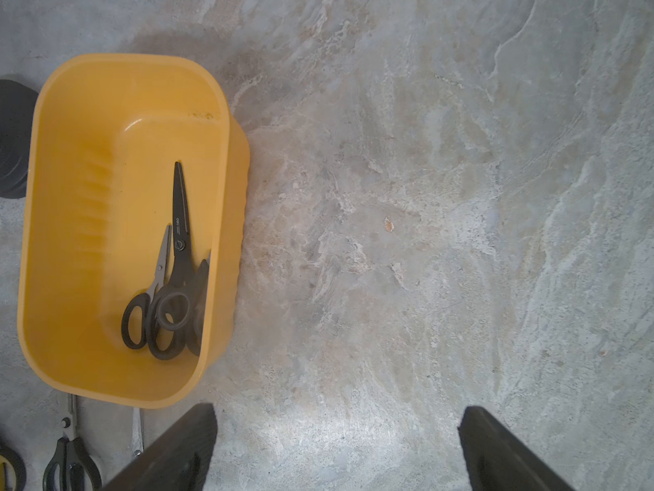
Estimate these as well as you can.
Suppose the shallow mustard-yellow plastic storage box seen at (129,113) gets flicked horizontally so it crosses the whole picture before leaving. Does it go left or right? Right.
After exchanging the two side halves of this picture, would the right half contain the scissors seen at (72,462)? Yes.
Splitting the image down the middle and listing items per half, on which half's list, right or left, does the black round stand seen at (9,109) appear? Left.
